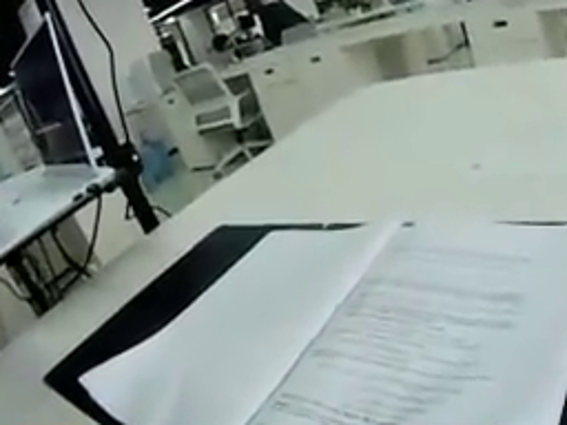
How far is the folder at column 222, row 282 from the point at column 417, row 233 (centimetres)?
approx. 21.3 centimetres
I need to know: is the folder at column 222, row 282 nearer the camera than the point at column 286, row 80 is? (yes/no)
yes
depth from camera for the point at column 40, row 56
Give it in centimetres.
approx. 60.8 centimetres
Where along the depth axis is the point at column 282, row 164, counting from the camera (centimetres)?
approx. 81.9 centimetres
